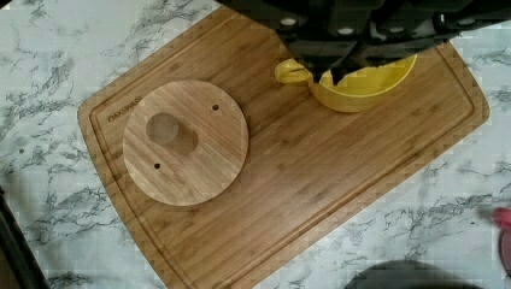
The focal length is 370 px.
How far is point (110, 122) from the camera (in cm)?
45.7
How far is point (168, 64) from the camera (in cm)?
46.6
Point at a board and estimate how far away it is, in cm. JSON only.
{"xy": [330, 158], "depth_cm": 42.1}
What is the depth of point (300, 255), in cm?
42.1
